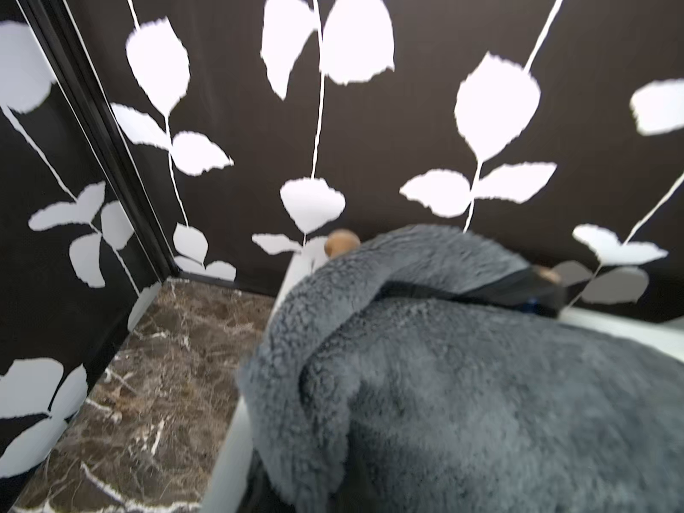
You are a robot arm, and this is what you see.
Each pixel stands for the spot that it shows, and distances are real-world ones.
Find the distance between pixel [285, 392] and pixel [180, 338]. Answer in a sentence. The direct distance between pixel [285, 392] and pixel [180, 338] works out to 0.500 meters.
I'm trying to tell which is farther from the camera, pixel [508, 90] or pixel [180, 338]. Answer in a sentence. In terms of distance to the camera, between pixel [508, 90] and pixel [180, 338] the larger belongs to pixel [180, 338].
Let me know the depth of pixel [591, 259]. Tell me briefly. Pixel [591, 259] lies at roughly 0.433 meters from the camera.
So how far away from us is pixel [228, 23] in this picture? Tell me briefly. The depth of pixel [228, 23] is 0.285 meters.
